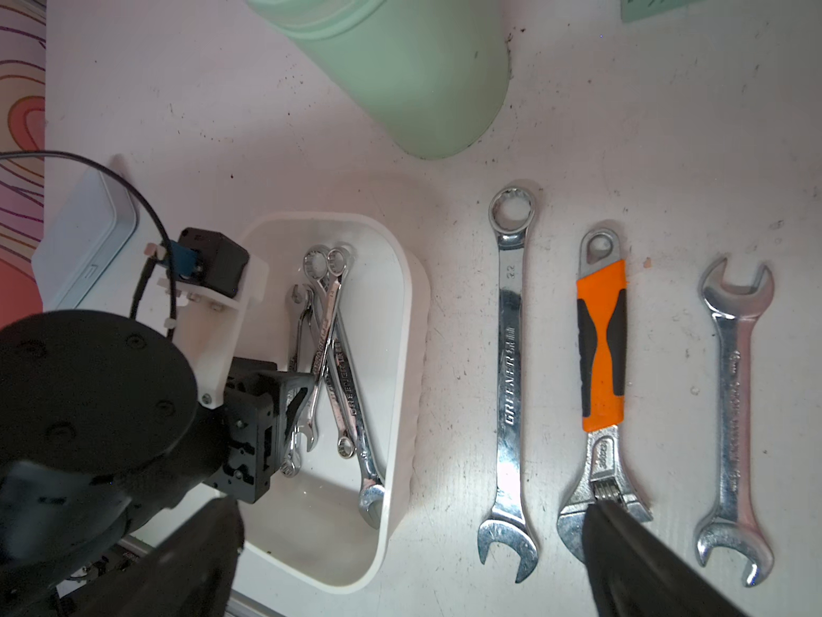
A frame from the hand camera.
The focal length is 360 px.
1. I want to touch the open-ended wrench near 727,529. How should I move, in my own frame, in centimeters? Count left and down and forward as positive.
(-17.9, 11.0, 7.5)
2. Compared with the jaws, is the orange-handled wrench near 603,480 on the left or the right?
right
3. How far in the gripper's pointing direction does the orange-handled wrench near 603,480 lie beyond the fingertips, in centimeters?
10.1
